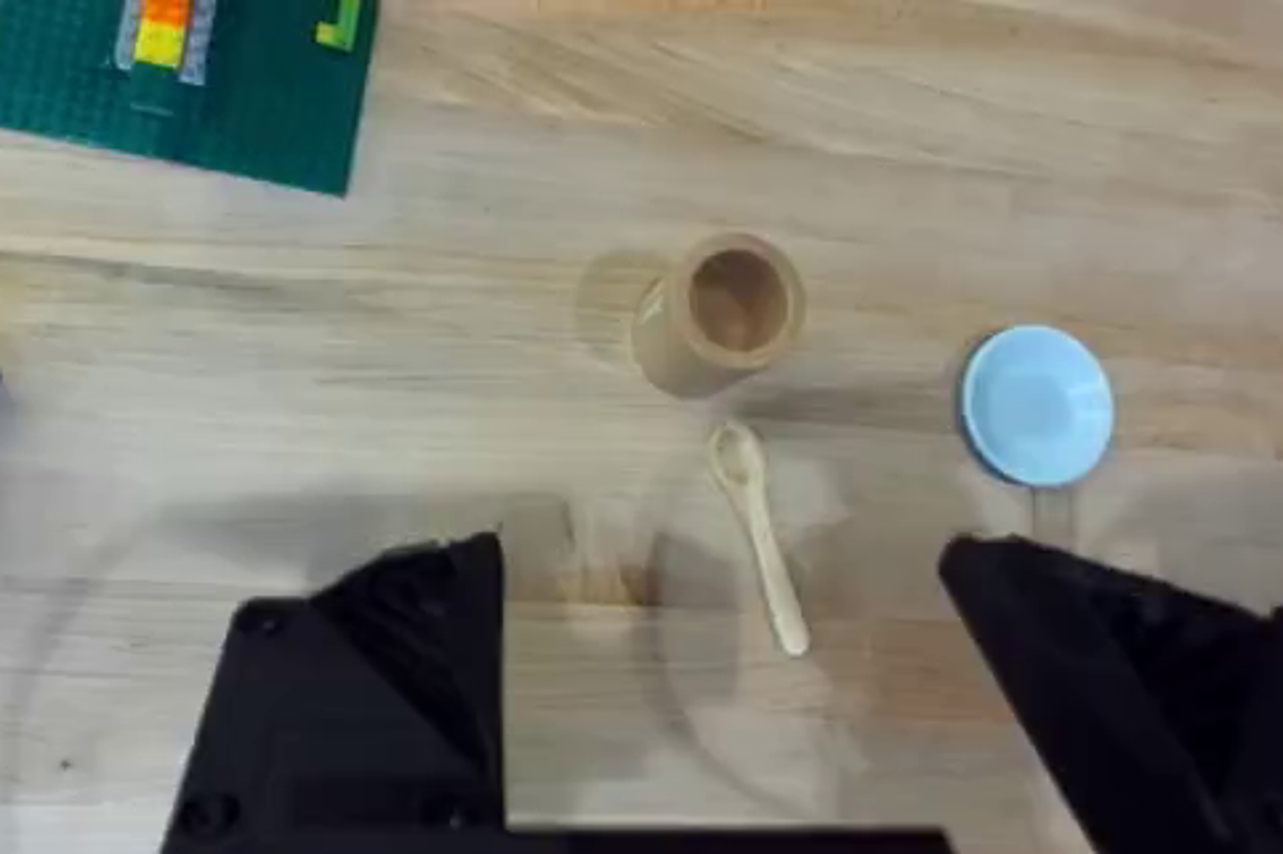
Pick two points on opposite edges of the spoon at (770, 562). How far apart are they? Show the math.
Physical size: about 11.1 cm
Edges: (724, 422), (801, 652)
Size in pixels = sqrt((801 - 724)^2 + (652 - 422)^2) = 243 px
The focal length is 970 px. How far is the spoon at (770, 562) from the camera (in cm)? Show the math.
Distance = focal length * physical size / size in pixels = 970 * 11.1 / 243 = 44.3 cm
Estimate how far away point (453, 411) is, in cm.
43.5
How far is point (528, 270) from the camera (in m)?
0.447
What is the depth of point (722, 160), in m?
0.468
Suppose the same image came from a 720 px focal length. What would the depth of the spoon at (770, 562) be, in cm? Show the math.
Distance = focal length * physical size / size in pixels = 720 * 11.1 / 243 = 32.9 cm
